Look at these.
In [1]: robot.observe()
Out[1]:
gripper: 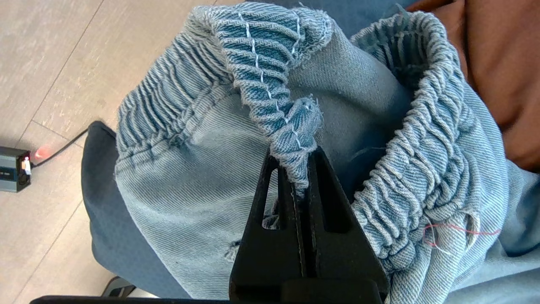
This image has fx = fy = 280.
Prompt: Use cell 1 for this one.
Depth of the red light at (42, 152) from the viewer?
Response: Around 0.805m.

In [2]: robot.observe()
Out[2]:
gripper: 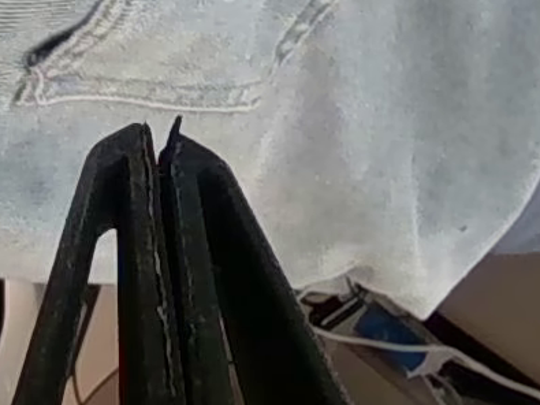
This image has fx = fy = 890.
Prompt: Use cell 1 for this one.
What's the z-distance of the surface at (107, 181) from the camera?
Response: The camera is 0.264m from the surface at (107, 181).

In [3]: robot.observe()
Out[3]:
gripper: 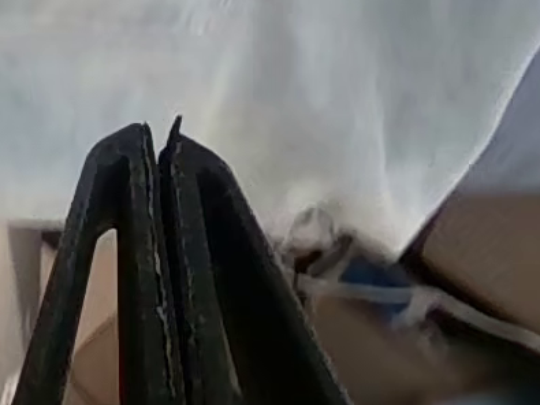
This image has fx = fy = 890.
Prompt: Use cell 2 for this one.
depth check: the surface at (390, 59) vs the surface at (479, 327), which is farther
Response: Farther: the surface at (479, 327)

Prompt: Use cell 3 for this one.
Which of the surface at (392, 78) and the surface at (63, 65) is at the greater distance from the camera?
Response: The surface at (392, 78) lies farther out.

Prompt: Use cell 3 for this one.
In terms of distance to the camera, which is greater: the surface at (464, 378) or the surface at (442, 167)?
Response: The farther one is the surface at (464, 378).

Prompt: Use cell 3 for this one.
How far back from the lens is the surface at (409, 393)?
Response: Looks like 1.596m.

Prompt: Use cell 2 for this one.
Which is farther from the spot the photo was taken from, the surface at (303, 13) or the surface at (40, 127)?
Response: The surface at (303, 13), I'd say.

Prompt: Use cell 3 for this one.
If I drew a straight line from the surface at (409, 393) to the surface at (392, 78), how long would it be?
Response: The distance is about 1.282m.

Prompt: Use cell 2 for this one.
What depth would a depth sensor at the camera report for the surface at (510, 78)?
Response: I'd estimate 0.376m.

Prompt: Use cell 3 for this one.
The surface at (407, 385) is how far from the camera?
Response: 1.612m from the camera.

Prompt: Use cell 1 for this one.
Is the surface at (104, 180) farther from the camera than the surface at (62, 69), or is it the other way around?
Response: The surface at (62, 69) is further.

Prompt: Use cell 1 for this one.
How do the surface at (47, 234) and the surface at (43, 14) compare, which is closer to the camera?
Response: It's the surface at (43, 14).

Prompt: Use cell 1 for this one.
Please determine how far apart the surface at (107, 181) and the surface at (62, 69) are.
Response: Around 0.709m.

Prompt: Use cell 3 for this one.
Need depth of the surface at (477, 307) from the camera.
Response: 1.544m, roughly.

